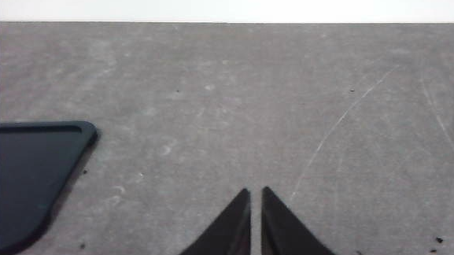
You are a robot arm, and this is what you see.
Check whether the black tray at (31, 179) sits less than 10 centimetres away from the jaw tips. no
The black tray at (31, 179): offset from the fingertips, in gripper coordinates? left 19.3 centimetres, then down 9.2 centimetres, then forward 16.4 centimetres
